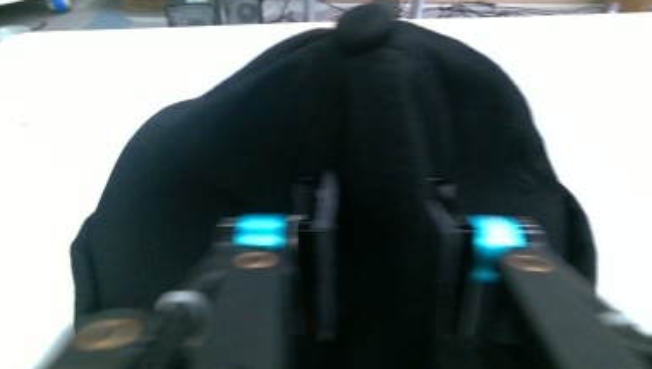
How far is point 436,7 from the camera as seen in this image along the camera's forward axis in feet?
8.044

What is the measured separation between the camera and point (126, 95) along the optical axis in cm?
28.4

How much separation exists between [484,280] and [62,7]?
110.14 inches

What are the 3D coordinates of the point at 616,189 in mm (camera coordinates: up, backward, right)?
(-3, -216, 173)

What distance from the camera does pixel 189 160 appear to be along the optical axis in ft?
0.356

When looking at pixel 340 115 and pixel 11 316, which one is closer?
pixel 340 115

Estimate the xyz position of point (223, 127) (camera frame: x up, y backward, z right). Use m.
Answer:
(0.015, -0.102, -0.028)

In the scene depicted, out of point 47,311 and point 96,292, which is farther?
point 47,311

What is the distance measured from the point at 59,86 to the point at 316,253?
32.7 cm

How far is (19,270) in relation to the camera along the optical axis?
185mm

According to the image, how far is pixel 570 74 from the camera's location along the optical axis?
1.079 feet

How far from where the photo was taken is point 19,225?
0.204 meters

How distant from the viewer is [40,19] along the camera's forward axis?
6.743 ft

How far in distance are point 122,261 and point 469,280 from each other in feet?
0.322

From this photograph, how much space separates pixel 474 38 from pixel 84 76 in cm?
36.9

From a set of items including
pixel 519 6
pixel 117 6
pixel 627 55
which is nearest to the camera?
pixel 627 55

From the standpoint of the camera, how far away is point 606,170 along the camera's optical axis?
228 millimetres

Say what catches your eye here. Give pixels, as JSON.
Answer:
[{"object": "crown", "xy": [364, 23]}]
